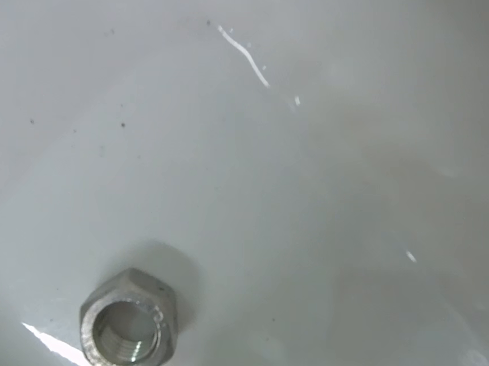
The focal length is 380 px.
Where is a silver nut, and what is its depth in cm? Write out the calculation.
Position in the image: (127, 315)
Opposite edges: (80, 324), (176, 324)
Span in the image = 176 − 80 = 96 px
Real span ≈ 2.5 cm
Distance from the camera = focal length × real span ÷ span in the image = 380 × 2.5 ÷ 96 = 9.9 cm
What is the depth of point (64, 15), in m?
0.09
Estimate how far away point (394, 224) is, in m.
0.10
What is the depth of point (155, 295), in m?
0.10
